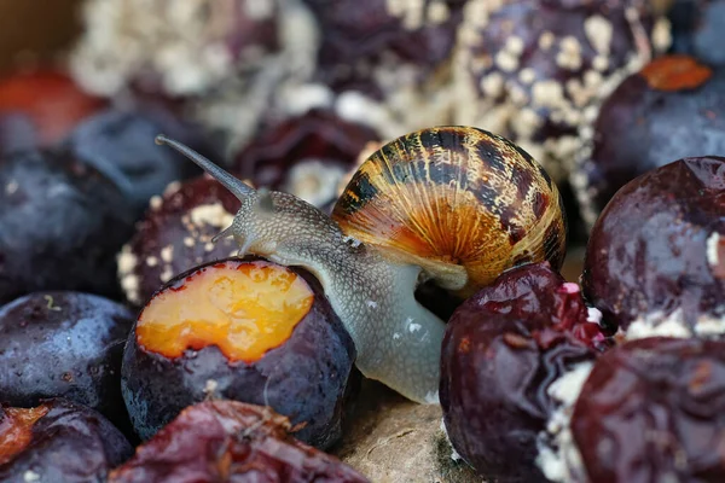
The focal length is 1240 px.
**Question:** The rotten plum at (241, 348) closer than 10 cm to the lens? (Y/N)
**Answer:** N.

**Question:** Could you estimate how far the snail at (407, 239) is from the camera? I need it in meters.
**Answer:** Roughly 0.157 m.

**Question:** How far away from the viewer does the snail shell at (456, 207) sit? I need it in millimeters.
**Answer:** Roughly 153 mm.

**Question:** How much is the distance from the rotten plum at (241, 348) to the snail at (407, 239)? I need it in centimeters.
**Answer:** Roughly 2.7 cm.

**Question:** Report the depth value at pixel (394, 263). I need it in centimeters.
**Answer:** Roughly 15.9 cm.

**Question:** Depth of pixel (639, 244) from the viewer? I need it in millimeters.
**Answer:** Roughly 140 mm.

